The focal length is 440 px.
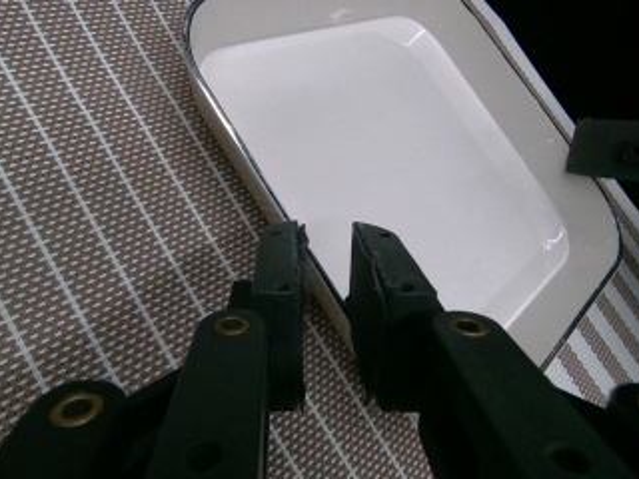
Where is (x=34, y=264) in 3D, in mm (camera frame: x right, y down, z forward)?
(-66, 6, 95)

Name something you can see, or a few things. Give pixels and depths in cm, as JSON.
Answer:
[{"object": "plate", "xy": [386, 128], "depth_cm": 17.1}]

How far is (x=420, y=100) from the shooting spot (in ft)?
0.613

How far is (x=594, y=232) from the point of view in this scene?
0.202 meters

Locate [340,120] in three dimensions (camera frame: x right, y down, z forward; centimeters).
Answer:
(0.7, -4.4, 16.0)

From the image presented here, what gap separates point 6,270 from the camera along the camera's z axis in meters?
0.092

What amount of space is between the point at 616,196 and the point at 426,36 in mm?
146

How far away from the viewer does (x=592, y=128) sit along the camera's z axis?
0.620ft

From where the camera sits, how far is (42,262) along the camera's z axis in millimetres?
96

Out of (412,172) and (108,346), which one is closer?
(108,346)

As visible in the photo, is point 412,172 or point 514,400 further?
point 412,172

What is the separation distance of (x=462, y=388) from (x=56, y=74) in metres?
0.125

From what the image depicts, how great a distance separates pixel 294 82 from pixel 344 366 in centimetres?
10.0

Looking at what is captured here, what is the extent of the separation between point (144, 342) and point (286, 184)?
60 mm

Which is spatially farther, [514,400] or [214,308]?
[214,308]

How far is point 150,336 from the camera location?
0.103 m

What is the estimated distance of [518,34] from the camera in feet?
0.916

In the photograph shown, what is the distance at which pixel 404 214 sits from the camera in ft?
0.521
